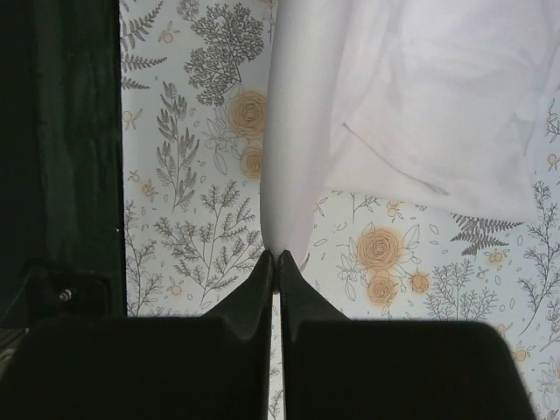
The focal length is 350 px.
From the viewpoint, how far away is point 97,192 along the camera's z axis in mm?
298

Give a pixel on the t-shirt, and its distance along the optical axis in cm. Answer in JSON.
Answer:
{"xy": [429, 105], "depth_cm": 30.7}

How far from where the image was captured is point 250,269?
321 millimetres

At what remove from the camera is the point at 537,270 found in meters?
0.345

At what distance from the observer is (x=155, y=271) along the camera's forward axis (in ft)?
1.031

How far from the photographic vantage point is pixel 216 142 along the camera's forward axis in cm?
29.8

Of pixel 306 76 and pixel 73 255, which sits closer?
pixel 306 76

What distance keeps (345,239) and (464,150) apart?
0.137 metres

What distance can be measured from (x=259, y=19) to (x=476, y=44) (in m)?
0.192

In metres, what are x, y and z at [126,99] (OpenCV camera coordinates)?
(-0.129, -0.096, 0.286)

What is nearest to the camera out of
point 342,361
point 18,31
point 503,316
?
point 342,361

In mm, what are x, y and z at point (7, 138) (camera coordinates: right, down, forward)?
(-228, -63, 284)

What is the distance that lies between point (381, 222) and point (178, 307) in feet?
0.675

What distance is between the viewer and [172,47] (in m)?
0.282

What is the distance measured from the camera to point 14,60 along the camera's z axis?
0.900ft

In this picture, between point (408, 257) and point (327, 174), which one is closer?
point (327, 174)

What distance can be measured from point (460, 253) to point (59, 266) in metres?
0.376

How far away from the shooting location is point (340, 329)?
0.108ft
